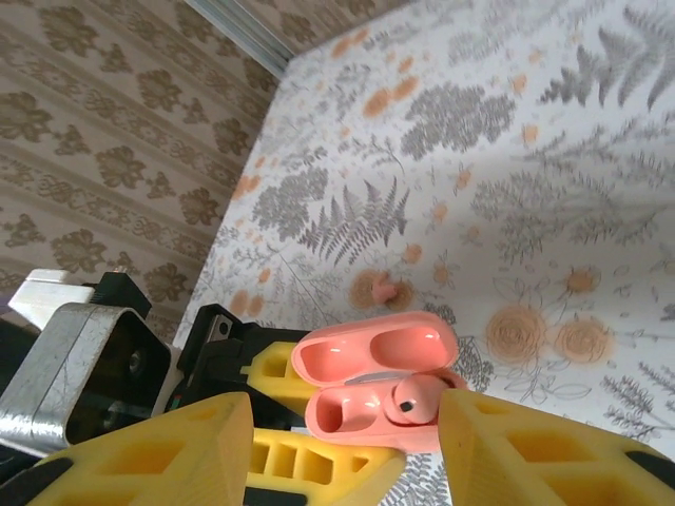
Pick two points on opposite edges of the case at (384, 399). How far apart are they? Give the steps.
True size ≈ 4.4 cm
Edges: (369, 319), (393, 447)
Apparent size = √((393 - 369)² + (447 - 319)²) = 130 px
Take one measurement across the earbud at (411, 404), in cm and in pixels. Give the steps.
True size ≈ 1.8 cm
Edges: (403, 423), (425, 375)
Apparent size = √((425 - 403)² + (423 - 375)²) = 53 px
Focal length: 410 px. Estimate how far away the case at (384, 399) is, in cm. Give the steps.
Depth = focal length × true size / apparent size = 410 × 4.4 / 130 = 13.9 cm
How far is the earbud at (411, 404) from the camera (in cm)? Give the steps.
Depth = focal length × true size / apparent size = 410 × 1.8 / 53 = 13.9 cm
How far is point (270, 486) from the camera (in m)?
0.140
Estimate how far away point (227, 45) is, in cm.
73.2
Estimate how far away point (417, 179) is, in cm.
39.8
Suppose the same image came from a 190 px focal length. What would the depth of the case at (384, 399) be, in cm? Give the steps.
Depth = focal length × true size / apparent size = 190 × 4.4 / 130 = 6.4 cm
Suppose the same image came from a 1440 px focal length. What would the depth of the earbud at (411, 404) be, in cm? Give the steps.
Depth = focal length × true size / apparent size = 1440 × 1.8 / 53 = 48.9 cm
